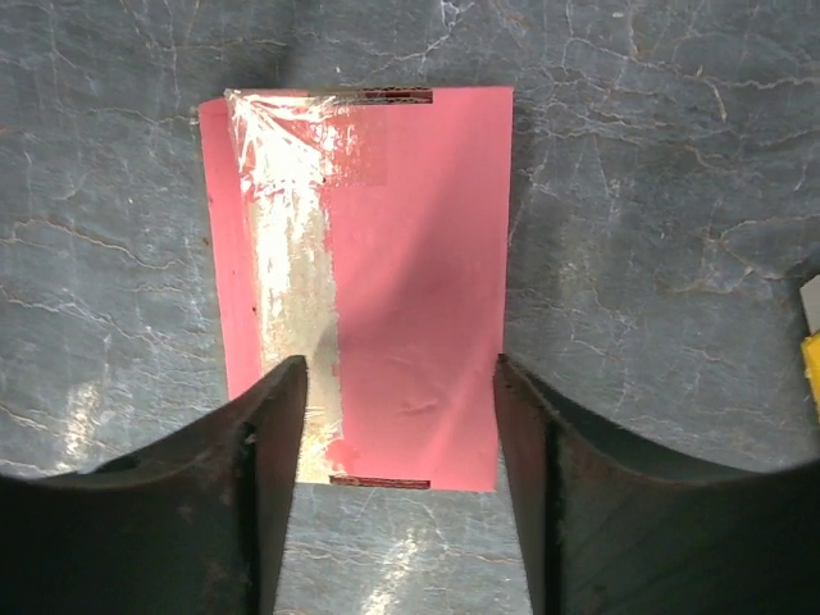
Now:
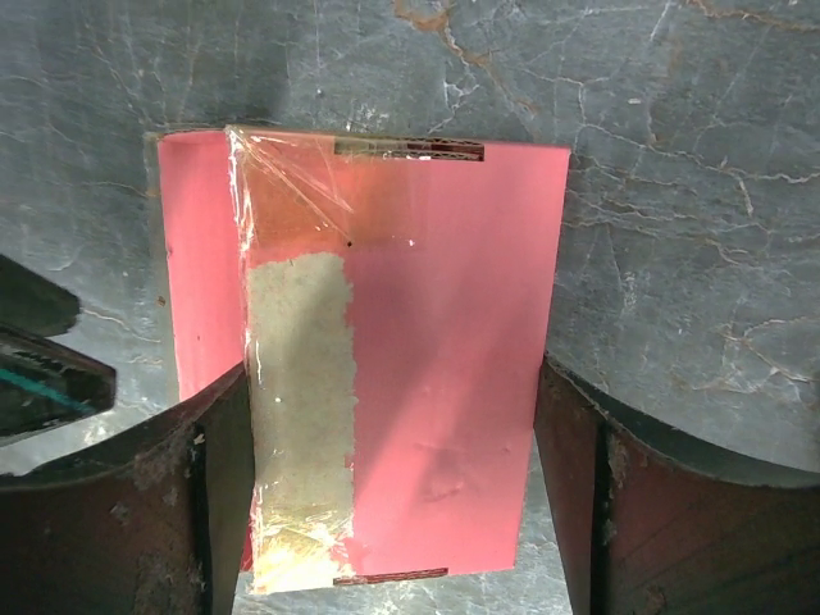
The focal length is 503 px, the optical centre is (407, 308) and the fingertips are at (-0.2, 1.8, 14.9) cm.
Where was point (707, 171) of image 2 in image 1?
[685, 79]
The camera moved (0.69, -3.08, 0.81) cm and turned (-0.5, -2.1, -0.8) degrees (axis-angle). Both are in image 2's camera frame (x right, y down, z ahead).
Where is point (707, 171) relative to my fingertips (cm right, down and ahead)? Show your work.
Match in image 1: (685, 79)
Lens distortion: small
With the camera's turn undone = (685, 79) rotated by (0.5, 2.1, 0.8) degrees = (714, 73)
Shift in y = 73 - 171 = -98 px
Pixels from centre = 73 - 308 = -235 px
Depth = (focal length * move down - pixels from centre * move ahead) / shift = (503 * (-3.08) - (-235) * 0.81) / (-98) = (-1549.24 - (-190.35)) / (-98) = -1358.89 / (-98) = 13.9 cm
Right of the camera = (x - centre x) * depth / focal length = (707 - 407) * 13.9 / 503 = 8.3 cm
Down from the camera = (y - centre y) * depth / focal length = (171 - 308) * 13.9 / 503 = -3.8 cm
From the fingertips = (right, down, depth) - fingertips = (8.3, -3.8, 13.9) - (-0.2, 1.8, 14.9) = (8.5, -5.6, -1.0) cm
If I closed now, would that point be between the fingertips? no
